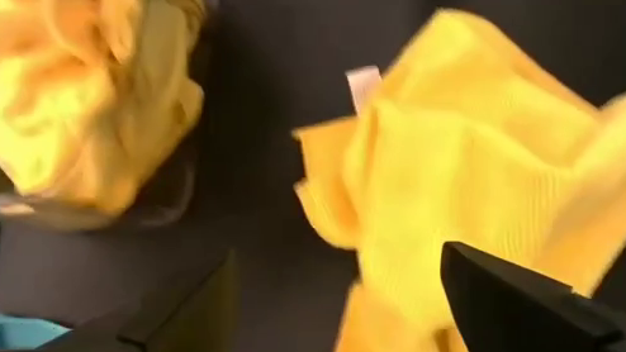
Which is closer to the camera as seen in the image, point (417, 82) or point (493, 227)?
point (493, 227)

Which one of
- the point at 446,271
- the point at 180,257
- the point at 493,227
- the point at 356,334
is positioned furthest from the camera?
the point at 180,257

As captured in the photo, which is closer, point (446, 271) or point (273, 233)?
point (446, 271)

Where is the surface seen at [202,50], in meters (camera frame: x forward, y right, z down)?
(0.335, -0.090, -0.102)

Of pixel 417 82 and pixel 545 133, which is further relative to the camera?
pixel 417 82

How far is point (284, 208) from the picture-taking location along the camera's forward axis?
262mm

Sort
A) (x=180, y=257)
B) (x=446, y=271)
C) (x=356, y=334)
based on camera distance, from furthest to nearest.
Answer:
(x=180, y=257)
(x=356, y=334)
(x=446, y=271)

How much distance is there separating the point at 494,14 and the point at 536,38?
0.103 ft

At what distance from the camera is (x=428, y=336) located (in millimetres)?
153

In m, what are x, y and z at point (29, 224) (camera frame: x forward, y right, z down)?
(0.324, -0.231, 0.040)

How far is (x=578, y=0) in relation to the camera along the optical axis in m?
0.256

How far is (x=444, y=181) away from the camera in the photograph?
0.557 feet

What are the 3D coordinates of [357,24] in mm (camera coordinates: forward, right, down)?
(299, 32, -108)

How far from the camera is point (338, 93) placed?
0.282 meters

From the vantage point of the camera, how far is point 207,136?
30.2 centimetres

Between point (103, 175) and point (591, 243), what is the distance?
0.258 m

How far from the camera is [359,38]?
294 mm

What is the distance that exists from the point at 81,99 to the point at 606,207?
25.7 centimetres

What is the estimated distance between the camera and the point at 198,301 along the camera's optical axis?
0.260 ft

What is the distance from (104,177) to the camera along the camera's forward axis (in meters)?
0.244

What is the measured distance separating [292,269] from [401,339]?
0.099 metres

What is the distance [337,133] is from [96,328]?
19.7 cm

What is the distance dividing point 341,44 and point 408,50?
5.6 cm
